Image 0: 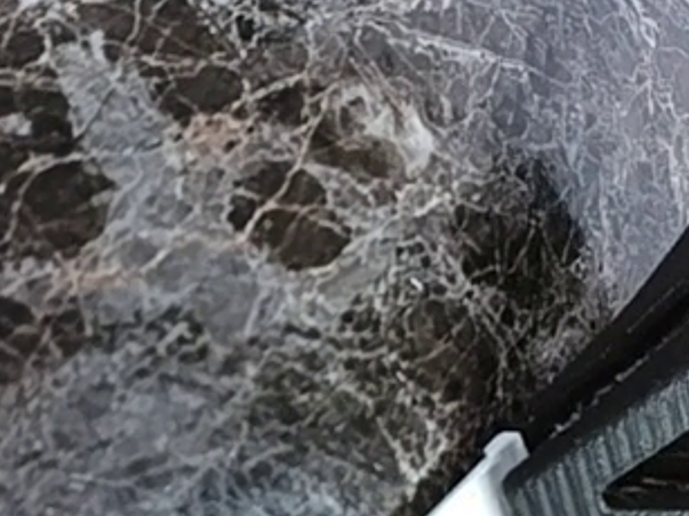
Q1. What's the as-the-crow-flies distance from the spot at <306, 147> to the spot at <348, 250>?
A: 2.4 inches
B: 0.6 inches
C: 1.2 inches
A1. B

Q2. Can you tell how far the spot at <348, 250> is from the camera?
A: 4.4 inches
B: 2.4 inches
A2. A

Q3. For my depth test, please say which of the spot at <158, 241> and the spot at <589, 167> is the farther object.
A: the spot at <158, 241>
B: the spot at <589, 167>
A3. B

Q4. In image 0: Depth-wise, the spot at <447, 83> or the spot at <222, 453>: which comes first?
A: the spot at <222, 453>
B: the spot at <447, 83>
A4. A

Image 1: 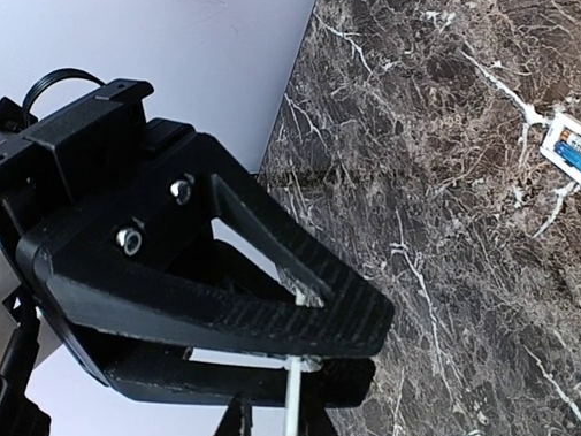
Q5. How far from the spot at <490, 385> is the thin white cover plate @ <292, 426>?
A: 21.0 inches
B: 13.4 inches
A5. B

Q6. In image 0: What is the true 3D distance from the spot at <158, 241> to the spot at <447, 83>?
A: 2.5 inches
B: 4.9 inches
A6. A

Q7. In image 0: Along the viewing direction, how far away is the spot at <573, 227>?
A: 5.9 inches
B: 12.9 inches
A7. A

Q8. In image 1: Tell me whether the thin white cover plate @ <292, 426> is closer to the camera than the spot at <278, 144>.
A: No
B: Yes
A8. B

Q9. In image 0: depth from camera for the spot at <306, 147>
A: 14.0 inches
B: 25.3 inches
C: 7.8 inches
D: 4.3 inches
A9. D

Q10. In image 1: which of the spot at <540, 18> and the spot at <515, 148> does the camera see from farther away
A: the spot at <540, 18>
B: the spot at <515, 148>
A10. B

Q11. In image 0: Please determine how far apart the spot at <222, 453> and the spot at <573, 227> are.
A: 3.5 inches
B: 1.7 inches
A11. A

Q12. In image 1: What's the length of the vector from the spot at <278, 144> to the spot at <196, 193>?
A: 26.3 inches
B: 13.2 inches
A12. A

